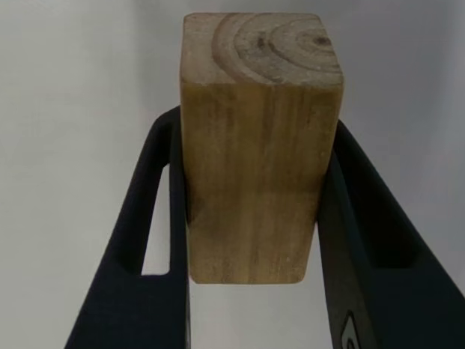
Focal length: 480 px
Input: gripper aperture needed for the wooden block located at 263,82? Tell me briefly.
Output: To grasp the wooden block located at 263,82, the gripper must open about 29 mm.
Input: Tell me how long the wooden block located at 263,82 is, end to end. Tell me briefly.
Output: End to end, the wooden block located at 263,82 spans about 63 mm.
